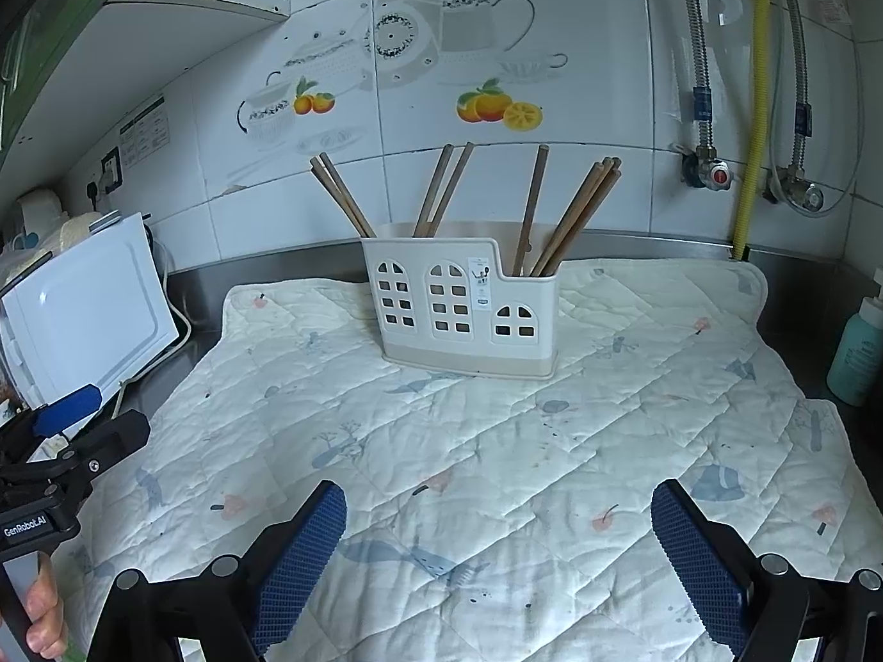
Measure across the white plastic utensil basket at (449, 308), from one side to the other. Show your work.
True span ≈ 15.6 cm
Opposite edges: (456, 371), (461, 221)
Span in the image = √((461 - 456)² + (371 - 221)²) = 150 px
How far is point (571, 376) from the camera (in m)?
0.388
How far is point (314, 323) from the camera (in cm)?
51.0
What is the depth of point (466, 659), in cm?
17.3
